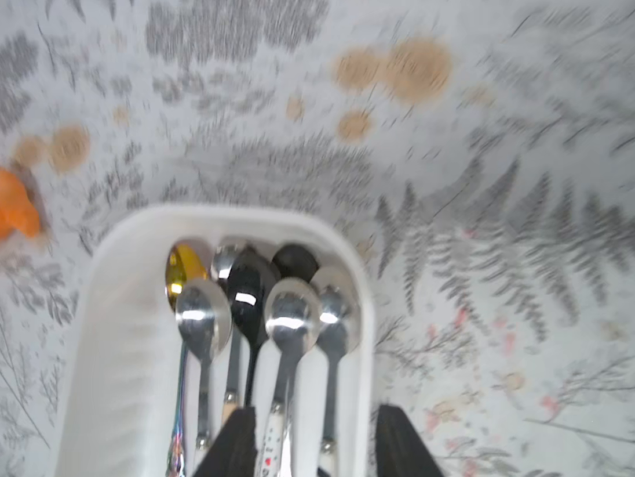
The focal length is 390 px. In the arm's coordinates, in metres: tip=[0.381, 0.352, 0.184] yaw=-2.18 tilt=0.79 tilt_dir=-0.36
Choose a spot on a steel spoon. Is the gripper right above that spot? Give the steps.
Steel spoon: at (339, 338)
Going straight down, the gripper lands at: (378, 372)
Gap right in the image ≈ -0.020 m
Gap up in the image ≈ 0.019 m
Image right, in the arm's axes = (cos(yaw), sin(yaw)) = (cos(-2.18), sin(-2.18)) = (-0.572, -0.820)
Image up, in the arm's axes = (-sin(yaw), cos(yaw)) = (0.820, -0.572)
Move = gap right × image right + gap up × image up = -0.020 × (-0.572, -0.820) + 0.019 × (0.820, -0.572) = (0.027, 0.006) m
New position = tip + move = (0.381, 0.352) + (0.027, 0.006) = (0.408, 0.358) m
Length of the move = √(0.027² + 0.006²) = 0.028 m
Lined up (within 0.02 m)? 0.028 ≥ 0.02, so no
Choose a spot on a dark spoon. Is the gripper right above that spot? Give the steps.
Dark spoon: at (254, 274)
Going straight down, the gripper lands at: (378, 372)
Gap right in the image ≈ -0.071 m
Gap up in the image ≈ 0.053 m
Image right, in the arm's axes = (cos(yaw), sin(yaw)) = (cos(-2.18), sin(-2.18)) = (-0.572, -0.820)
Image up, in the arm's axes = (-sin(yaw), cos(yaw)) = (0.820, -0.572)
Move = gap right × image right + gap up × image up = -0.071 × (-0.572, -0.820) + 0.053 × (0.820, -0.572) = (0.084, 0.028) m
New position = tip + move = (0.381, 0.352) + (0.084, 0.028) = (0.465, 0.380) m
Length of the move = √(0.084² + 0.028²) = 0.089 m
Lined up (within 0.02 m)? 0.089 ≥ 0.02, so no
